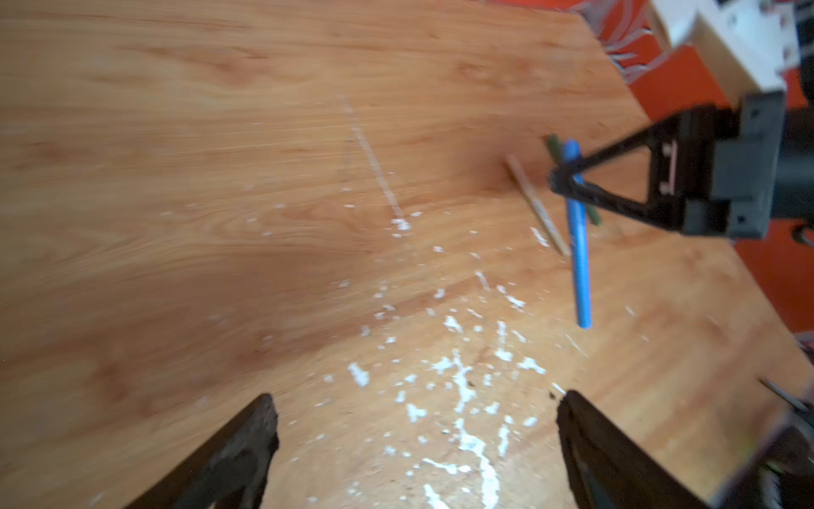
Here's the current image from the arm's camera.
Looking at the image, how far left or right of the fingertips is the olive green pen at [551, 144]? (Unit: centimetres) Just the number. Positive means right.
20.5
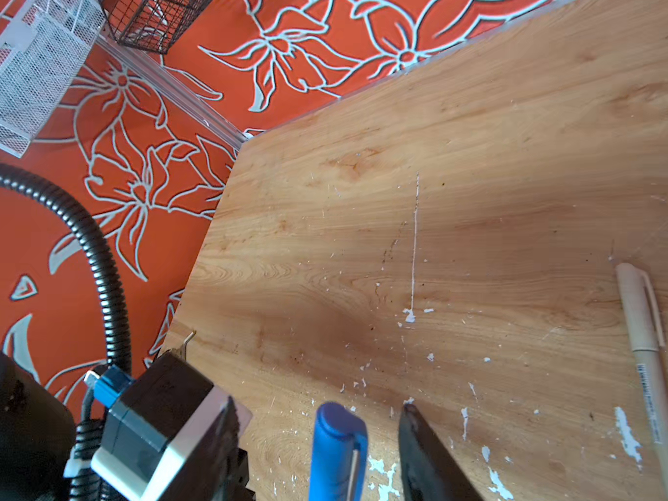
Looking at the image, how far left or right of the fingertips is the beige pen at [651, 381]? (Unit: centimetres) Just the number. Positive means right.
21.4
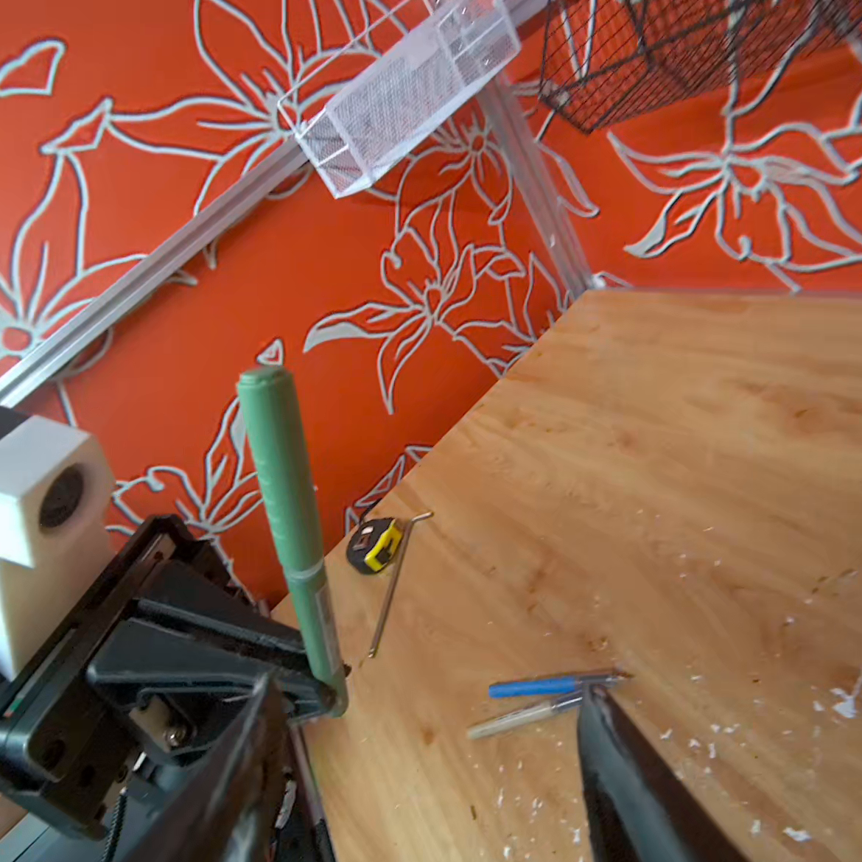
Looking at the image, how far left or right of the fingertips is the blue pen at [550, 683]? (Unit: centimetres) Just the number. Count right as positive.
10.3
